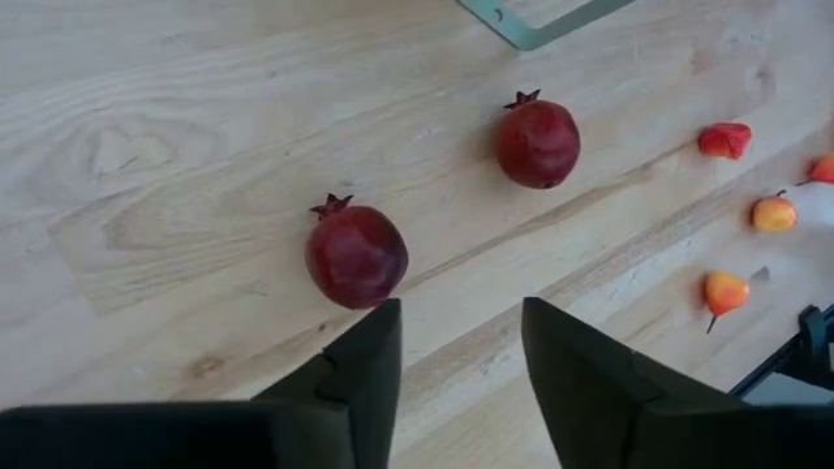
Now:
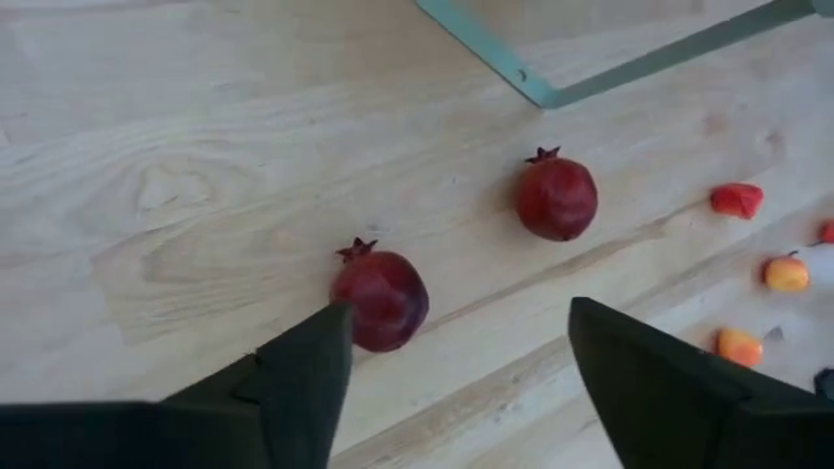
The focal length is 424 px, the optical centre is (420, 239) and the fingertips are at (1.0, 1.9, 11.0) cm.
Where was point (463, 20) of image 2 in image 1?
out of view
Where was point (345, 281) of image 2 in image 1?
[320, 239]
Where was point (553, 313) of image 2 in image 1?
[540, 263]
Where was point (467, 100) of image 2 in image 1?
[440, 45]
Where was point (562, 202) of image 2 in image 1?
[541, 148]
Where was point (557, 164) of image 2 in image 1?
[535, 108]
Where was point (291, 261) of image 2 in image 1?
[264, 221]
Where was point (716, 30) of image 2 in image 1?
out of view
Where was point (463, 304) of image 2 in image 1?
[446, 258]
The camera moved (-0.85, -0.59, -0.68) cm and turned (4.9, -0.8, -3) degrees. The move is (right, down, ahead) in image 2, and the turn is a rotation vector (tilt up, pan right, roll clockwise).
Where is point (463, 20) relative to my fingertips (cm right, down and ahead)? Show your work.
Same point in image 1: out of view, so can't triangulate
Depth ≈ 24.8 cm
Right of the camera = (x - centre x) * depth / focal length = (463 - 420) * 24.8 / 424 = 2.5 cm
Down from the camera = (y - centre y) * depth / focal length = (20 - 239) * 24.8 / 424 = -12.8 cm
From the fingertips = (right, down, depth) - fingertips = (2.5, -12.8, 24.8) - (1.0, 1.9, 11.0) = (1.5, -14.7, 13.8) cm
Would the fingertips close on that exact spot? no
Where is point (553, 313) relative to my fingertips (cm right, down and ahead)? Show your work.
Same point in image 1: (540, 263)
Lens distortion: small
With the camera's turn undone = (540, 263) rotated by (-4.9, 0.8, 3) degrees = (545, 306)
Parallax in x = 545 - 553 = -8 px, too small to triangulate
Depth ≈ 28.6 cm
Right of the camera = (x - centre x) * depth / focal length = (553 - 420) * 28.6 / 424 = 9.0 cm
Down from the camera = (y - centre y) * depth / focal length = (313 - 239) * 28.6 / 424 = 5.0 cm
From the fingertips = (right, down, depth) - fingertips = (9.0, 5.0, 28.6) - (1.0, 1.9, 11.0) = (8.0, 3.1, 17.6) cm
Would the fingertips close on that exact spot? no
